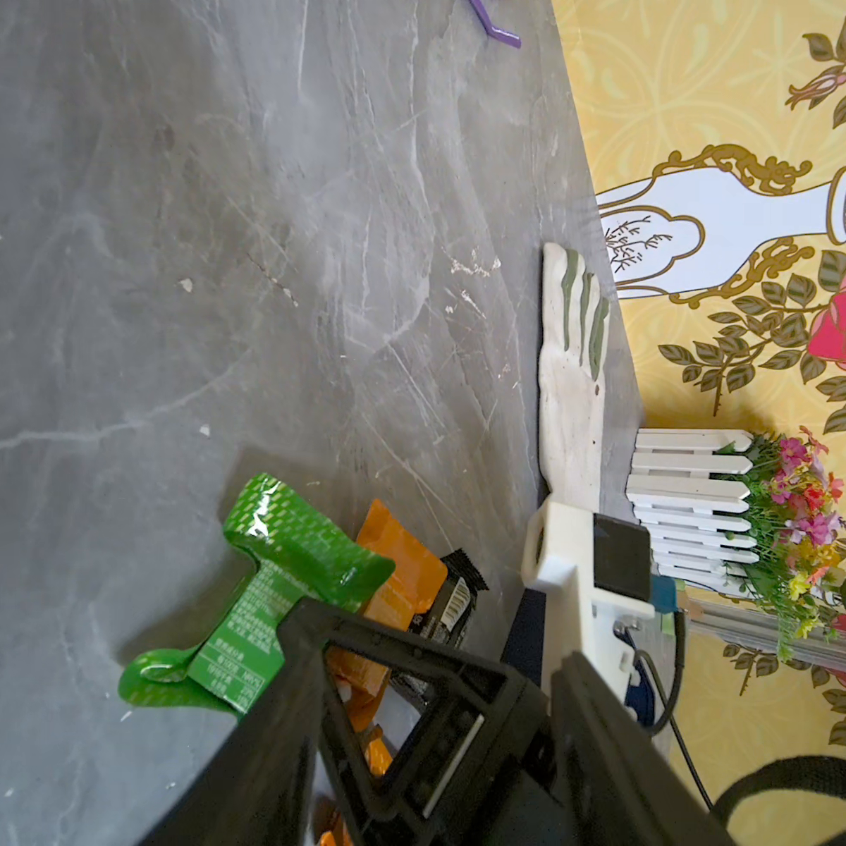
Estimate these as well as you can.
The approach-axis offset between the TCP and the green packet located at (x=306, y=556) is eight centimetres.
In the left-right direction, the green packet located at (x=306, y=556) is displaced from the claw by five centimetres left.
